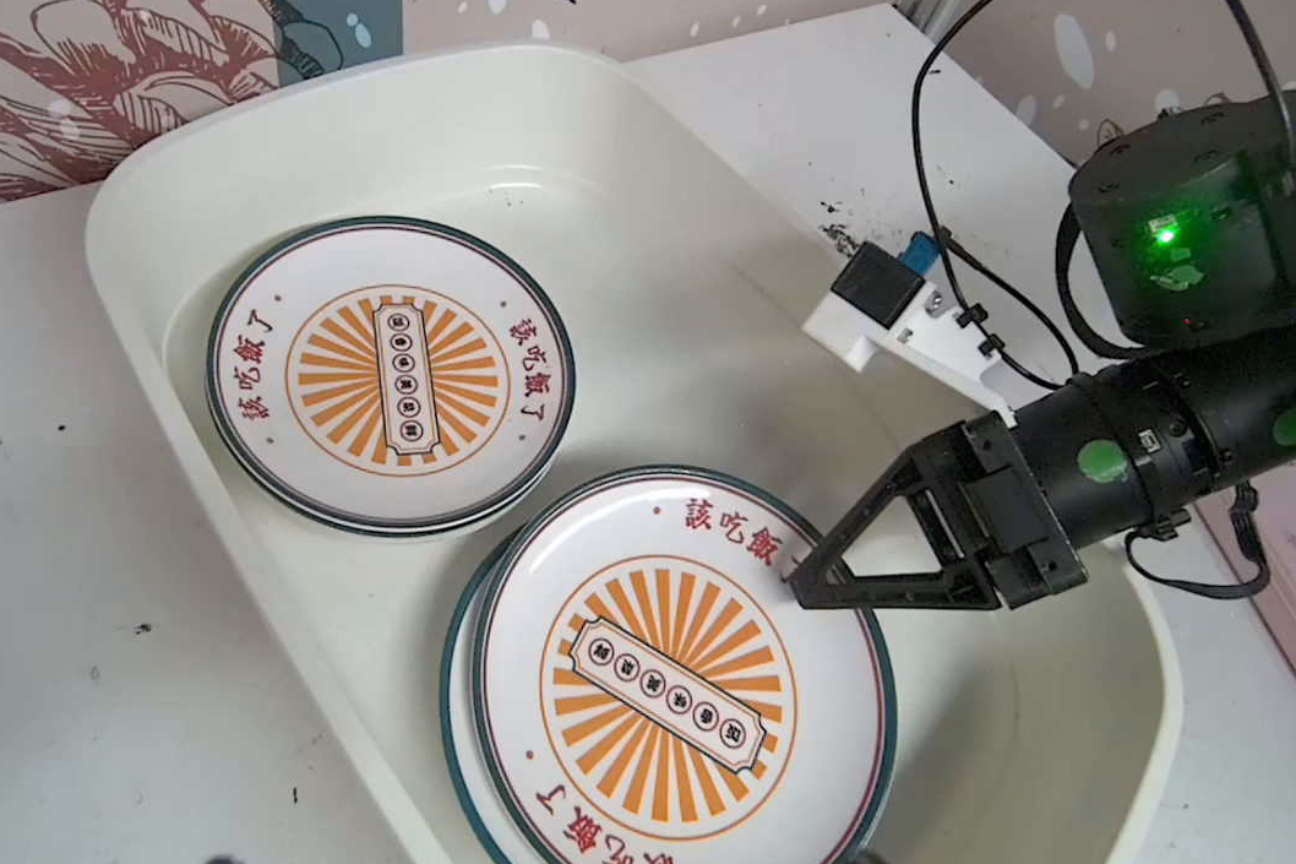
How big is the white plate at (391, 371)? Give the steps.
True span ~ 17.8 cm
Opposite edges: (207, 376), (573, 376)
Span in the image = 573 - 207 = 366 px
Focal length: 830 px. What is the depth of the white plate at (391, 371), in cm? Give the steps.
Distance = focal length * true span / span in the image = 830 * 17.8 / 366 = 40.4 cm
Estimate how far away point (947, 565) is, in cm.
32.7
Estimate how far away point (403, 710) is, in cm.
35.6
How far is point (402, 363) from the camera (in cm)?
42.7
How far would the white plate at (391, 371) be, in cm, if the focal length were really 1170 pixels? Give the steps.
Distance = focal length * true span / span in the image = 1170 * 17.8 / 366 = 56.9 cm
